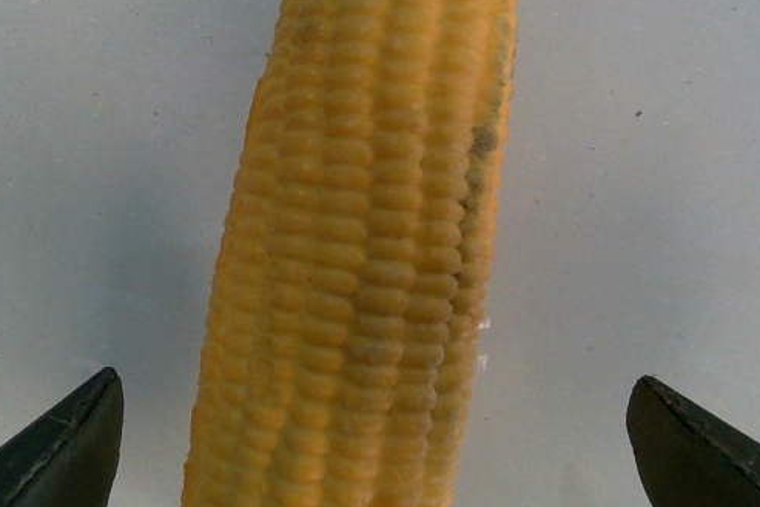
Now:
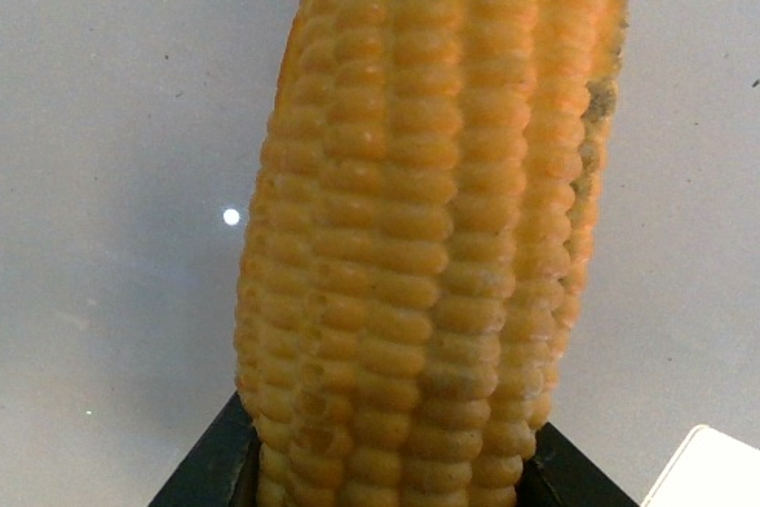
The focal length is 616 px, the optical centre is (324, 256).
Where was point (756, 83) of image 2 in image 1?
[638, 114]
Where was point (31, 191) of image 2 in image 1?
[45, 228]
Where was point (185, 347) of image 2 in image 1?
[179, 357]
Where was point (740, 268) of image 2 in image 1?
[642, 267]
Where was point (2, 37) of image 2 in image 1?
[20, 102]
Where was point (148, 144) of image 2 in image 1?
[143, 184]
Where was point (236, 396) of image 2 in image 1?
on the gripper
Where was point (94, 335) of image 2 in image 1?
[100, 349]
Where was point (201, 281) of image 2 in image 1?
[190, 298]
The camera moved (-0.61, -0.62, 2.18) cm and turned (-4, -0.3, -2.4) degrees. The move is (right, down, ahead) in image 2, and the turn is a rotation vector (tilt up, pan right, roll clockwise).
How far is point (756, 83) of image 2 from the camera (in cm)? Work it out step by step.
In image 1: (638, 114)
Lens distortion: small
With the camera's turn undone = (638, 114) rotated by (4, 0.3, 2.4) degrees = (655, 81)
Disparity in x = 655 - 756 = -101 px
Pixels from centre = 655 - 324 = 331 px
Depth = (focal length * move right - pixels from centre * move ahead) / disparity = (616 * (-0.61) - 331 * 2.18) / (-101) = (-375.76 - 721.58) / (-101) = -1097.34 / (-101) = 10.9 cm
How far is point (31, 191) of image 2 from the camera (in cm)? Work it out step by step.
In image 1: (45, 228)
Lens distortion: small
With the camera's turn undone = (45, 228) rotated by (4, 0.3, 2.4) degrees = (49, 173)
Disparity in x = 49 - 31 = 18 px
Pixels from centre = 49 - 324 = -275 px
Depth = (focal length * move right - pixels from centre * move ahead) / disparity = (616 * (-0.61) - (-275) * 2.18) / 18 = (-375.76 - (-599.5)) / 18 = 223.74 / 18 = 12.4 cm
